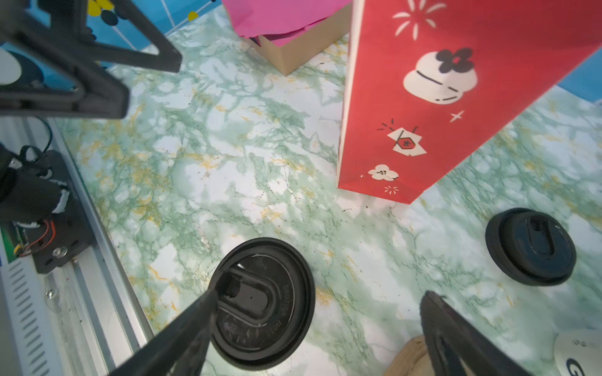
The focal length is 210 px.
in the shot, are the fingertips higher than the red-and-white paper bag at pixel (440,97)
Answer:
no
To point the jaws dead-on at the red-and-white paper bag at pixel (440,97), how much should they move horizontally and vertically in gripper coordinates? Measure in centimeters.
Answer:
right by 8.3 cm / up by 7.2 cm
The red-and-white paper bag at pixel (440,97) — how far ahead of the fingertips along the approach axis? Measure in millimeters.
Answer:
87 mm
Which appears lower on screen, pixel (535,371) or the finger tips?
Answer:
pixel (535,371)
